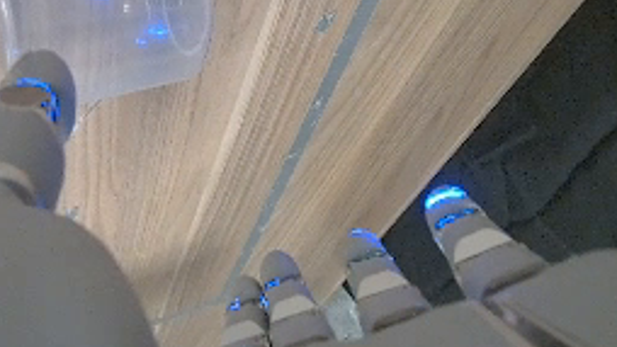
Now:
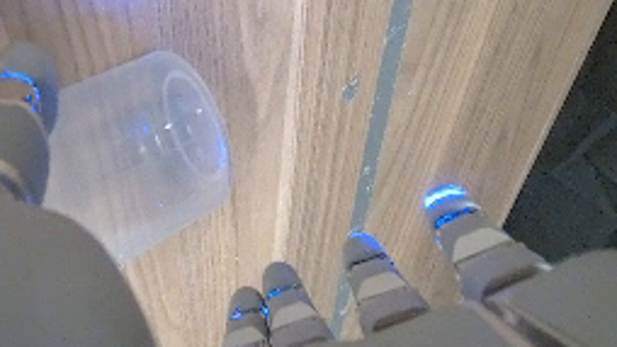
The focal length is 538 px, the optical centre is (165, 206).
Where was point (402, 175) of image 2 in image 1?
[345, 120]
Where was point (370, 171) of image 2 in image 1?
[321, 105]
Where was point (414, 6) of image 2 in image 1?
out of view
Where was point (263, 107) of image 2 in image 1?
[246, 11]
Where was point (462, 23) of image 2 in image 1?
out of view
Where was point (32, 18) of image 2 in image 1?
out of view
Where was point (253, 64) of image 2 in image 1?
out of view
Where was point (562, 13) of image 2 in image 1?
[520, 17]
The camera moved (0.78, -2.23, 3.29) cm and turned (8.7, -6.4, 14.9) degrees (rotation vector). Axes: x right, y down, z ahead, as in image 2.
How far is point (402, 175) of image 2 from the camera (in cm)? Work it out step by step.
Match in image 1: (345, 120)
Lens distortion: small, but non-square pixels can throw off triangulation
Depth ≈ 43.1 cm
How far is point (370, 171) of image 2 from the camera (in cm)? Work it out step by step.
Match in image 1: (321, 105)
Lens distortion: small, but non-square pixels can throw off triangulation
Depth ≈ 40.2 cm
